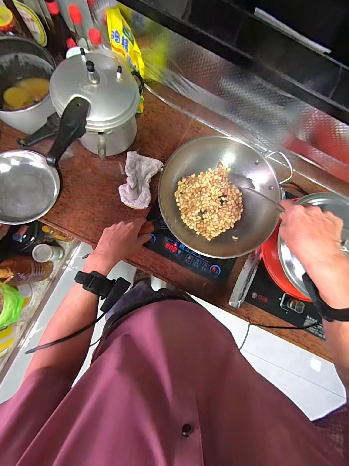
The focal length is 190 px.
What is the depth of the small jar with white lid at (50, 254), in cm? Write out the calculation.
Edges: (31, 254), (64, 252)
Actual span ~ 21.0 cm
Span in the image = sqrt((64 - 31)**2 + (254 - 252)**2) = 33 px
Depth = focal length * actual span / span in the image = 190 * 21.0 / 33 = 120.9 cm
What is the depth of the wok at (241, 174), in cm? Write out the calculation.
Edges: (159, 177), (291, 177)
Actual span ~ 40.2 cm
Span in the image = 291 - 159 = 132 px
Depth = focal length * actual span / span in the image = 190 * 40.2 / 132 = 57.9 cm
